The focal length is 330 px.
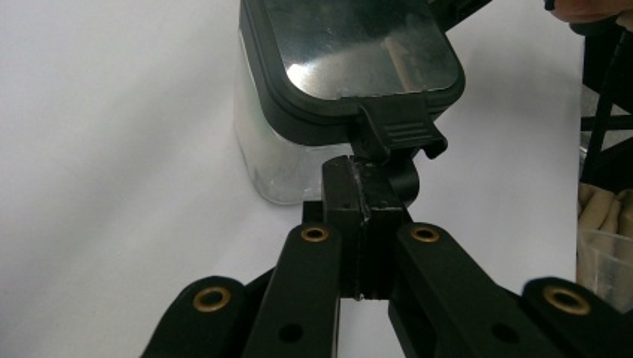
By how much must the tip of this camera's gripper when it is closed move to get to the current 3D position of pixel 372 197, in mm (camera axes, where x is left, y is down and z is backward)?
(-4, 3, 30)

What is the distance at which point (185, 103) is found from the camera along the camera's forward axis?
0.185m

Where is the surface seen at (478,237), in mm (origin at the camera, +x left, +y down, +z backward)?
(-99, 36, -197)

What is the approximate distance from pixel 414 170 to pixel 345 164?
0.021 m

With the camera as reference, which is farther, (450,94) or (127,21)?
(127,21)

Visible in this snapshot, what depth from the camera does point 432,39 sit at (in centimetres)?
11.9

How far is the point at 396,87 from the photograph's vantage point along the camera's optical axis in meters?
0.107

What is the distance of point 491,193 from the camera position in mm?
212

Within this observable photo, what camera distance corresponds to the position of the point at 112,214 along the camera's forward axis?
15.2 cm

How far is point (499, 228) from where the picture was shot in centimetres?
20.3

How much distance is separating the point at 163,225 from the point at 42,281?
0.051 m

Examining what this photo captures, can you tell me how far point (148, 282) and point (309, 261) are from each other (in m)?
0.112

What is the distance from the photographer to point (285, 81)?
0.327ft

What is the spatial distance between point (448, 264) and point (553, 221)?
202mm

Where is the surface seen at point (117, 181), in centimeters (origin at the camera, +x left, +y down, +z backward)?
(9.8, 0.1, -15.9)

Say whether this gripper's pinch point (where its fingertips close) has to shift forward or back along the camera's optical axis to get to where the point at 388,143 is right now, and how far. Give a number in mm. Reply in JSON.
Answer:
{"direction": "back", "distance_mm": 27}

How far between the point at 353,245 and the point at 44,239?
0.143 m

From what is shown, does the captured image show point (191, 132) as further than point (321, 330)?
Yes

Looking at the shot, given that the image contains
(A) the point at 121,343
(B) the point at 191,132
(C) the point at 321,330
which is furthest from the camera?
(B) the point at 191,132

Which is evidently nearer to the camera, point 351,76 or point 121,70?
point 351,76

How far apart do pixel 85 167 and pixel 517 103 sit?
29.2cm

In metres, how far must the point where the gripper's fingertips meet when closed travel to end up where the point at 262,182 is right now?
0.063

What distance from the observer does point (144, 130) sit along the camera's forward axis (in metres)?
0.173

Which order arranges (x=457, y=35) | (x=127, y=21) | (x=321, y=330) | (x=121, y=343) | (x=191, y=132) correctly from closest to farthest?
(x=321, y=330) → (x=121, y=343) → (x=191, y=132) → (x=127, y=21) → (x=457, y=35)

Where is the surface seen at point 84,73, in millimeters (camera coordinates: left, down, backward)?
(129, -58, -178)

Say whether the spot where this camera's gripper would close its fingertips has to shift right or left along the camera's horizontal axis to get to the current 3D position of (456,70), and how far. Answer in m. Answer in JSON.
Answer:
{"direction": "right", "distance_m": 0.040}

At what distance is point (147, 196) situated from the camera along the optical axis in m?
0.159
